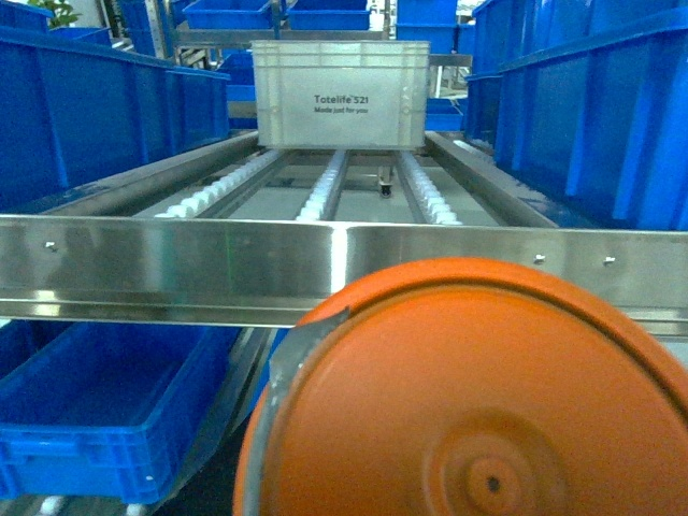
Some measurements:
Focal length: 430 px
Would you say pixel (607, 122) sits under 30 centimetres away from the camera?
No.

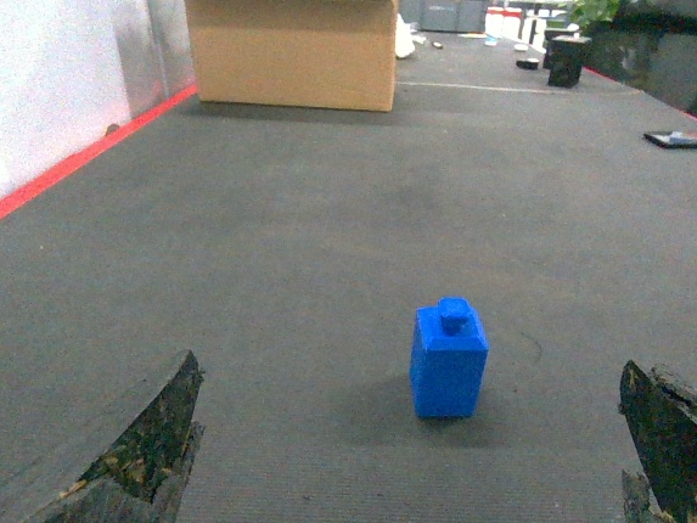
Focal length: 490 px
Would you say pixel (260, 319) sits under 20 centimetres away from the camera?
No.

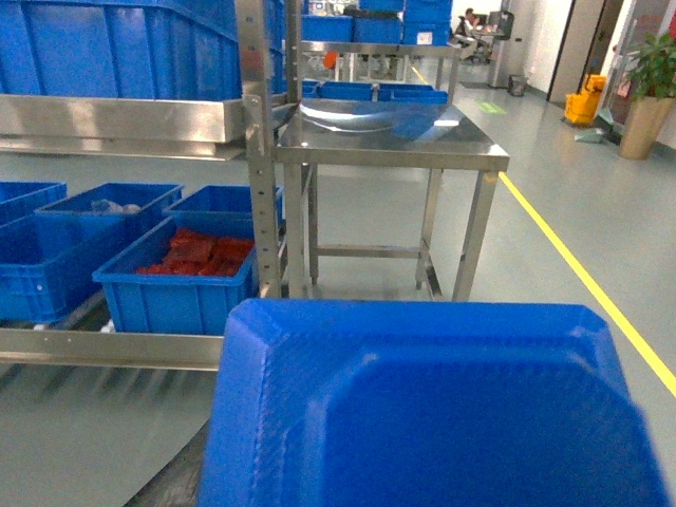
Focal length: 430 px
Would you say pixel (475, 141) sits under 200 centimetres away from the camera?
Yes.

